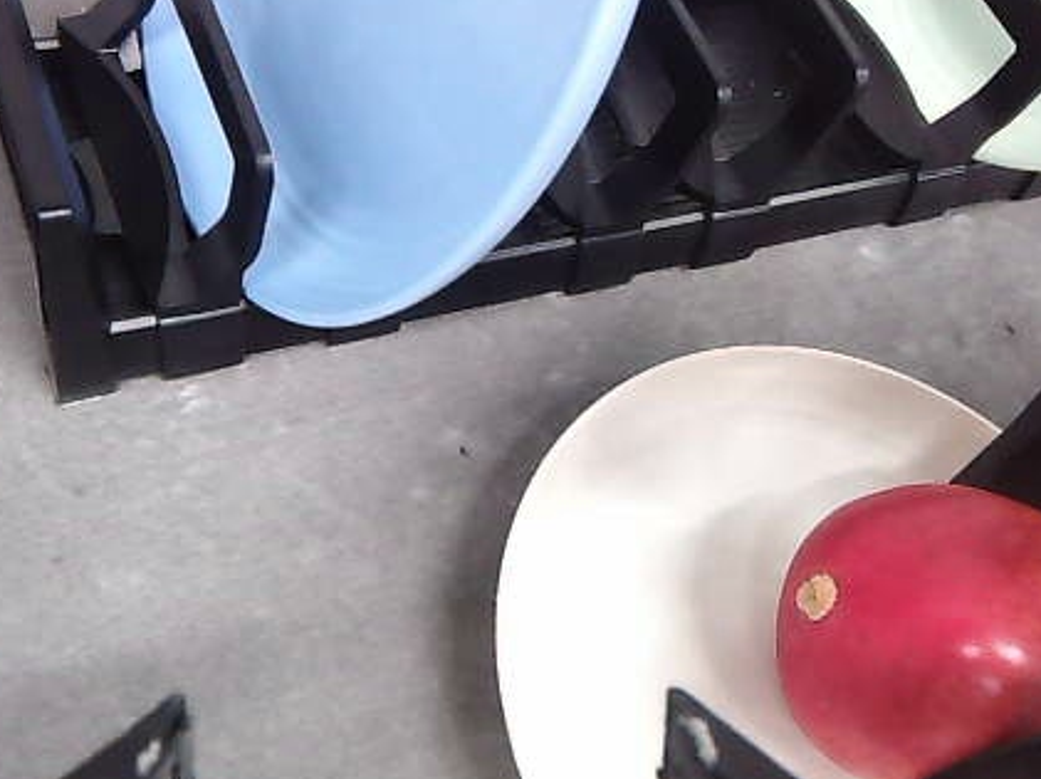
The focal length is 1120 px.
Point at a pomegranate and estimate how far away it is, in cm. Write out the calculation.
Position in the image: (950, 621)
Opposite edges: (888, 490), (993, 743)
Size in the image = sqrt((993 - 888)^2 + (743 - 490)^2) = 274 px
Actual size: about 6.7 cm
Depth = focal length * actual size / size in the image = 1120 * 6.7 / 274 = 27.4 cm
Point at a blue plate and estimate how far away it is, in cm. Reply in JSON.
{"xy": [429, 21], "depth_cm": 28.5}
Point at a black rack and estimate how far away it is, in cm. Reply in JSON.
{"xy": [757, 124], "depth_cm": 41.5}
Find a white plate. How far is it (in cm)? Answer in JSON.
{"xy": [663, 520], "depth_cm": 33.2}
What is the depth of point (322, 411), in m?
0.33
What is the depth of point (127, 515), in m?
0.30
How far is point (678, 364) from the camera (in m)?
0.34
